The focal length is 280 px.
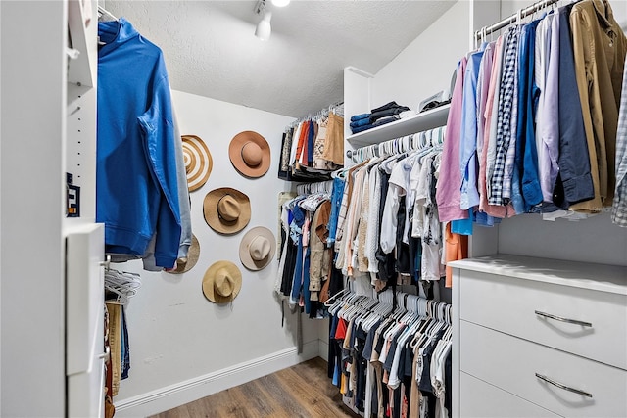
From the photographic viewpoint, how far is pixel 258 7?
1.41 metres

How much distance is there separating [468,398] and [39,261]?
1.31m

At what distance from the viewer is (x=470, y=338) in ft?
3.44

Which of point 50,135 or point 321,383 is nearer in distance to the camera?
point 50,135

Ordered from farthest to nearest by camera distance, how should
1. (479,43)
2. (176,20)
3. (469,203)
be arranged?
(176,20)
(479,43)
(469,203)

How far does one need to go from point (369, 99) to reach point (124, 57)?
5.12 feet

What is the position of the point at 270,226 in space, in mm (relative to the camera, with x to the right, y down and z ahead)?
(-347, 144, 2320)

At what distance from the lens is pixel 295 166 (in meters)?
2.11

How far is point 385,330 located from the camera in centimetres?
147

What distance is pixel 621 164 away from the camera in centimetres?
71

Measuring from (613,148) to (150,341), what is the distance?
2.38m

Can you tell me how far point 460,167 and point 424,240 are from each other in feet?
1.16

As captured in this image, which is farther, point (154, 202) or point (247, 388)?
point (247, 388)

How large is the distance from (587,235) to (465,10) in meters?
1.24

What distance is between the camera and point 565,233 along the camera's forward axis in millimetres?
1164

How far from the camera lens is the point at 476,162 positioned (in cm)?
101

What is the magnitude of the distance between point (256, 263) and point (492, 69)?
6.14 feet

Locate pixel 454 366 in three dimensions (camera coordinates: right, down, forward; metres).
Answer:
(0.54, 0.61, 1.10)

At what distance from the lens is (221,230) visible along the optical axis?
6.77 feet

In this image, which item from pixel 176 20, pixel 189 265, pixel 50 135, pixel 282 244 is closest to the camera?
pixel 50 135

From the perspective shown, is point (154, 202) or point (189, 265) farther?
point (189, 265)

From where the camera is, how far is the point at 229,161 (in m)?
2.11

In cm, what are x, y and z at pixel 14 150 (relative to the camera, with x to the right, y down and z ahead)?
(-37, -7, 35)
